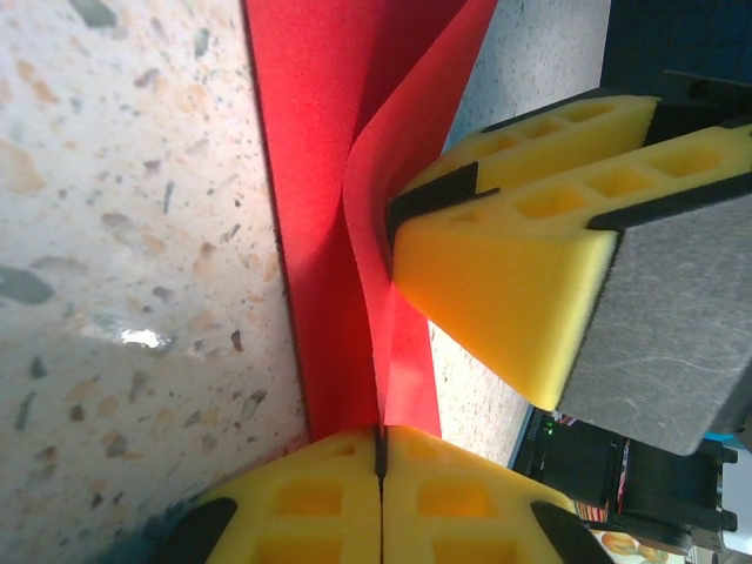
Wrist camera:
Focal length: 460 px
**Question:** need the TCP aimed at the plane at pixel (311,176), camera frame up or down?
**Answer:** Up

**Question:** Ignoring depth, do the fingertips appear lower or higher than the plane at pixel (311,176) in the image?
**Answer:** Lower

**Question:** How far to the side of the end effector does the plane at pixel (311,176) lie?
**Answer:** Left by 1.2cm

